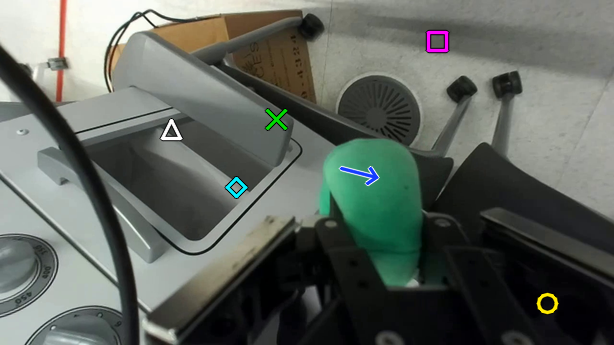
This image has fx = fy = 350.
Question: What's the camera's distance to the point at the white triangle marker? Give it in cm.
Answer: 40.1 centimetres

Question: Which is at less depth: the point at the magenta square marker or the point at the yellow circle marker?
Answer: The point at the yellow circle marker

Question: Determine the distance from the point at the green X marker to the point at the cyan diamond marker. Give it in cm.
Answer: 9.2 centimetres

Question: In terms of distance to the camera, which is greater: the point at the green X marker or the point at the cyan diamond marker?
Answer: The point at the cyan diamond marker

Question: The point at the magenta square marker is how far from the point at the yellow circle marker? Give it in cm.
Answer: 83.1 centimetres

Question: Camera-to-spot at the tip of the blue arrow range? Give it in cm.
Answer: 14.1 centimetres

